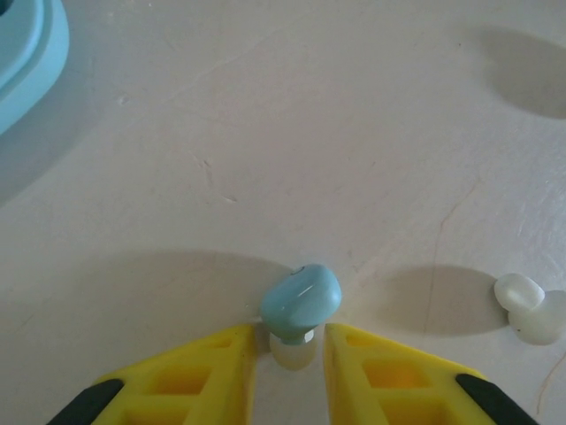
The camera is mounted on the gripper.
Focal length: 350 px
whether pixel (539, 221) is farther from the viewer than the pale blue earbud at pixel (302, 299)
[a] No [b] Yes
b

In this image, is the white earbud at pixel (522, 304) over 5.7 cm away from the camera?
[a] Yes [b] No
a

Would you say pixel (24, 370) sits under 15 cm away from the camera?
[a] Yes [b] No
a

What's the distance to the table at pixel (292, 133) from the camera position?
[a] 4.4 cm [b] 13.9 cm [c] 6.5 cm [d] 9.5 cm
d

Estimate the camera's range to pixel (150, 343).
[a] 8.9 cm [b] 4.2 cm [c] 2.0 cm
a

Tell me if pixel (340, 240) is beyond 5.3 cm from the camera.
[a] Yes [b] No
a

